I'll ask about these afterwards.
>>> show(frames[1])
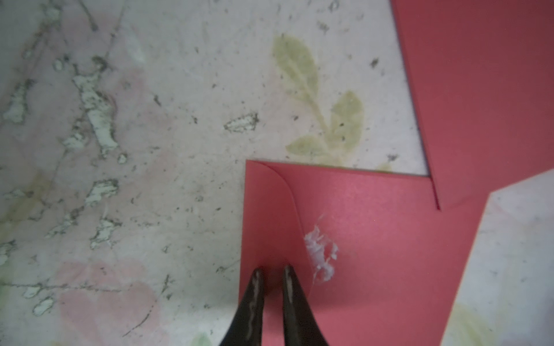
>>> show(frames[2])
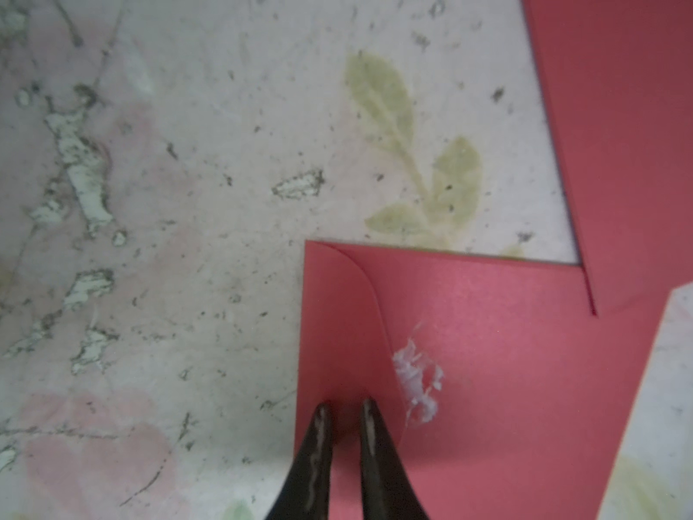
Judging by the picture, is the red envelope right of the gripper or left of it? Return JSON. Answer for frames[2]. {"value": "right"}
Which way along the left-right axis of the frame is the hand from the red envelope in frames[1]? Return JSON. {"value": "left"}
